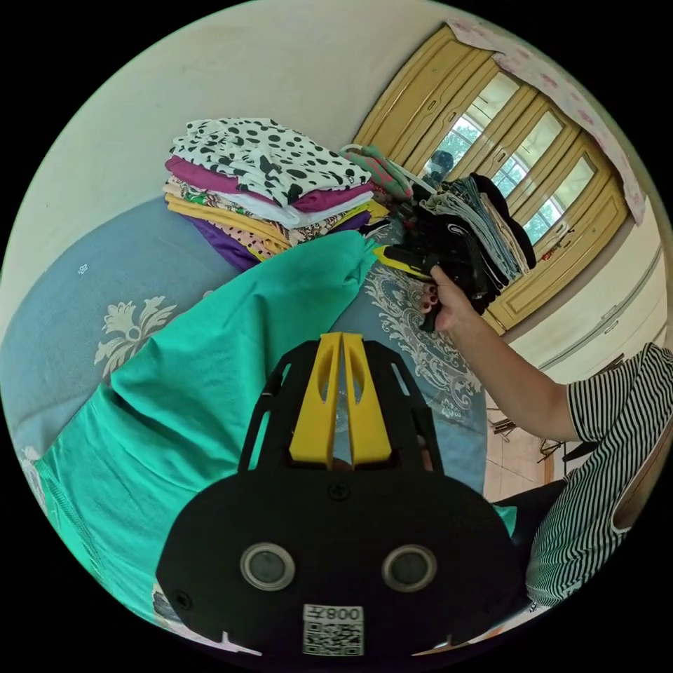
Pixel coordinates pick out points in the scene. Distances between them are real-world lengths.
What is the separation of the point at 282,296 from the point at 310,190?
0.153m

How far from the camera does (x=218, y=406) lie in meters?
0.175

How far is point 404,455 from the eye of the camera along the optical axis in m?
0.060

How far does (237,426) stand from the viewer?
174mm

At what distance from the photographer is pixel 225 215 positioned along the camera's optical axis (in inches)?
9.12

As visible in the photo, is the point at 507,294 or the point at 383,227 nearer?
the point at 383,227

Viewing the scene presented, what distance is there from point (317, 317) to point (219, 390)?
0.560 feet

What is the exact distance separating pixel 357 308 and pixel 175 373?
0.298m

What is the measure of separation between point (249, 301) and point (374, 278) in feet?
0.962

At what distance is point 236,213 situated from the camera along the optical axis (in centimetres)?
22.9

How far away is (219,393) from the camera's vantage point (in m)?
0.181

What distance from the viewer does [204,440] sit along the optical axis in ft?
0.487

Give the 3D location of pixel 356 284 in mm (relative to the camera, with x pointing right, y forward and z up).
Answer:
(29, 366, 107)

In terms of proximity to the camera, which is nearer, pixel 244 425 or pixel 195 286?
pixel 244 425

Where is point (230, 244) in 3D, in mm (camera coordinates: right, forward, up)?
(-181, 271, 158)

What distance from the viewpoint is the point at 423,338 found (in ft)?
1.329

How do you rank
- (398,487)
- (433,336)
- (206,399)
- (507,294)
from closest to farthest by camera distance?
1. (398,487)
2. (206,399)
3. (433,336)
4. (507,294)

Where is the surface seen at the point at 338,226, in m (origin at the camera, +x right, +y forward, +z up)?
(-0.006, 0.334, 0.216)

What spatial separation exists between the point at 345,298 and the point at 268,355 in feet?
0.561

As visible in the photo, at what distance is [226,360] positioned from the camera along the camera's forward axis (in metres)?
0.202

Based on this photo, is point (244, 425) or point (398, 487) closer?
point (398, 487)

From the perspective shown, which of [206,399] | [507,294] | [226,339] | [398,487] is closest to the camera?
[398,487]
